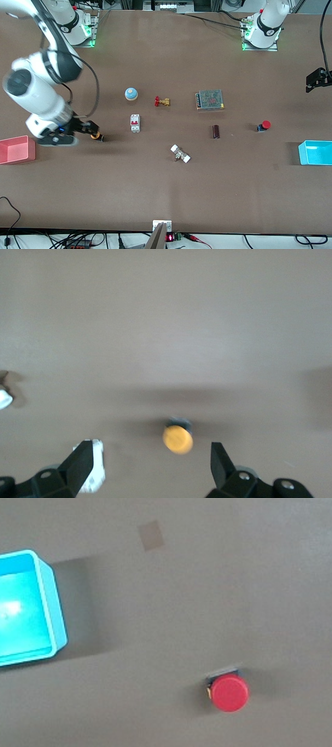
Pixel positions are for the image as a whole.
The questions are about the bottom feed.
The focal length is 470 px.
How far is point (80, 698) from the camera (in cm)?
55.5
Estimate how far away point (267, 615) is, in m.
0.543
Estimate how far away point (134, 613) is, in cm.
54.3
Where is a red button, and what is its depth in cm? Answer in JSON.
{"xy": [228, 691], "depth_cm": 47.8}
